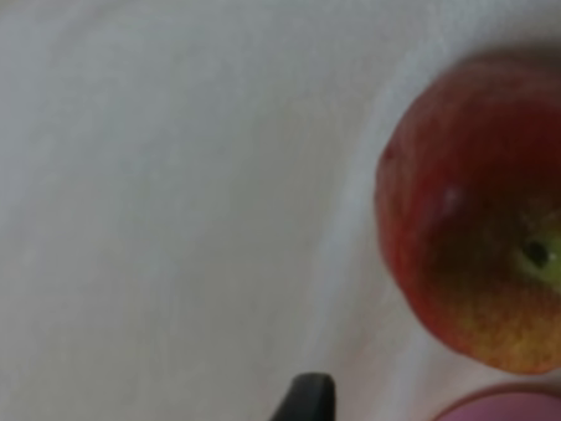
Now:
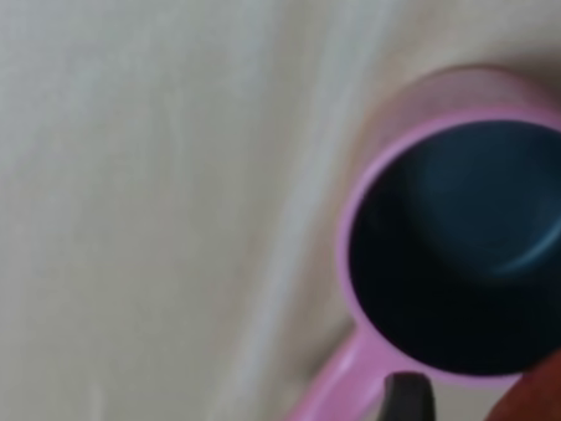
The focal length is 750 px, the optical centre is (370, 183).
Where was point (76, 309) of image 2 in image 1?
out of view
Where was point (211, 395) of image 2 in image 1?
out of view
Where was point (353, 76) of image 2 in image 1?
[411, 385]
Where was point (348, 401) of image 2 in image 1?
out of view
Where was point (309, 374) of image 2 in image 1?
out of view
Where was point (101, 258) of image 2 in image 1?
out of view
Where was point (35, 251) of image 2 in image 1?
out of view
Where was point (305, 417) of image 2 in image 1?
out of view
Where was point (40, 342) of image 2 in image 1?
out of view
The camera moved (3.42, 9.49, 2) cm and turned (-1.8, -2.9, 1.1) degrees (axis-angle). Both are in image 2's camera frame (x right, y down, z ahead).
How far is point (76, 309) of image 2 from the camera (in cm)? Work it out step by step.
Same point in image 1: out of view, so can't triangulate
Depth ~ 27.7 cm
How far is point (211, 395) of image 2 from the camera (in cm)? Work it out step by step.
Same point in image 1: out of view, so can't triangulate
Depth ~ 29.0 cm
